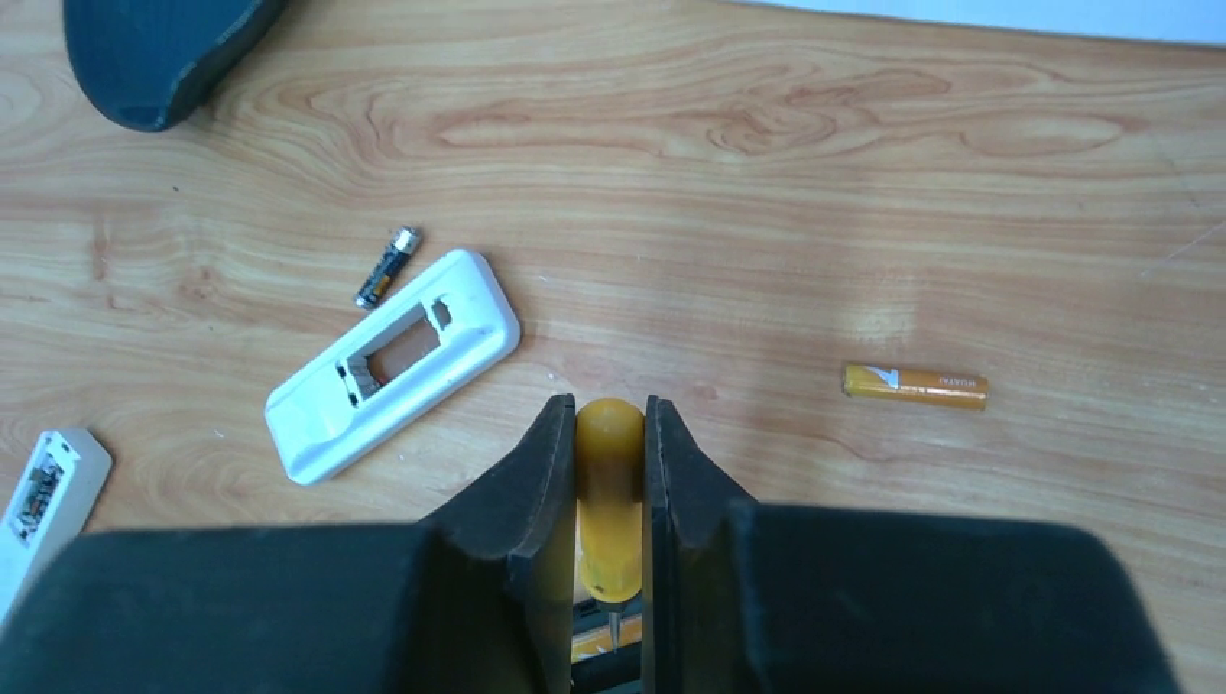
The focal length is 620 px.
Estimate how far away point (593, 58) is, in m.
0.256
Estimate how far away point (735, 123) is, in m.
0.234
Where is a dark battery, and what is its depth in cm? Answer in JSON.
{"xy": [406, 239], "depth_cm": 27.4}
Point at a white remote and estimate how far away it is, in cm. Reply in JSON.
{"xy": [61, 480], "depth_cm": 33.2}
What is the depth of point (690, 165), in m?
0.239
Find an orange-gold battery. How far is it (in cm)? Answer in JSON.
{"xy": [871, 382], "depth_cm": 20.3}
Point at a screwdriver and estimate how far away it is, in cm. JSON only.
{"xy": [610, 418], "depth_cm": 12.7}
